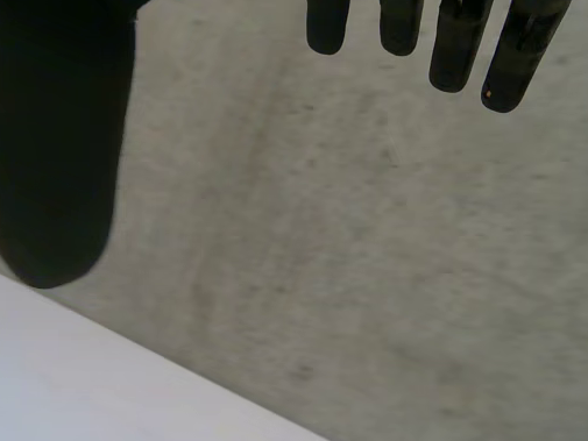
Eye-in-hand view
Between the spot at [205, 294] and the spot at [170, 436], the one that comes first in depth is the spot at [170, 436].
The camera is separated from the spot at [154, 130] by 70.3 cm.
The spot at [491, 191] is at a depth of 59.6 cm.
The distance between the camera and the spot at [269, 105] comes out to 66.2 cm.
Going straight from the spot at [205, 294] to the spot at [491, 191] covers 43.0 cm.
